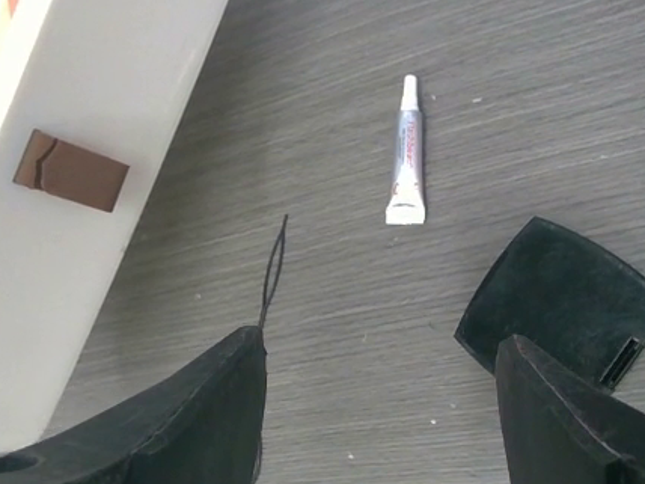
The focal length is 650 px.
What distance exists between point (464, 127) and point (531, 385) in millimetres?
212

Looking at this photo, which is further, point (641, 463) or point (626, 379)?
point (626, 379)

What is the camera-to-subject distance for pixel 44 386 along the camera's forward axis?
0.944 ft

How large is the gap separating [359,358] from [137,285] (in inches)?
5.78

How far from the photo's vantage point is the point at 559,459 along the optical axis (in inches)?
3.52

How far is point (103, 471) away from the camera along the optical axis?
0.072 m

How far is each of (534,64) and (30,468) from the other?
0.273m

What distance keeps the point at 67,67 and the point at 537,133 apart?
190 millimetres

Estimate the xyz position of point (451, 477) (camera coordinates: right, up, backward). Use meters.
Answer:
(0.057, -0.104, -0.278)

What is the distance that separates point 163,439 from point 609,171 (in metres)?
0.236

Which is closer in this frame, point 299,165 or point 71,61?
point 71,61

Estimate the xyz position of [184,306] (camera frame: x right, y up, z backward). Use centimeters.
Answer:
(-7.4, -3.6, -36.5)

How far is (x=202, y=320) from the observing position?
358mm

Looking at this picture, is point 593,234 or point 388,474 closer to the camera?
point 593,234

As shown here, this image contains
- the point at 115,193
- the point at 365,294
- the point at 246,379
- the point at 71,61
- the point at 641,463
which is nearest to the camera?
the point at 641,463

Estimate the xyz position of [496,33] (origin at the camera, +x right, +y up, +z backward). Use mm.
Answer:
(82, 97, -302)

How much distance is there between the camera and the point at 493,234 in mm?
287

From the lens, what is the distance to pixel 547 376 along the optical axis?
10.8 cm

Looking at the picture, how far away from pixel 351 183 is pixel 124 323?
0.523ft

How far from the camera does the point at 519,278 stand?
0.258m

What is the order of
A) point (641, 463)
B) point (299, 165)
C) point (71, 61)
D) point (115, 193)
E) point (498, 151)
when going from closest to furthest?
point (641, 463) < point (71, 61) < point (115, 193) < point (498, 151) < point (299, 165)

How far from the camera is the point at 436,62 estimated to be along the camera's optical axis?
31.5 cm

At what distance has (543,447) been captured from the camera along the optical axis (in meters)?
0.099
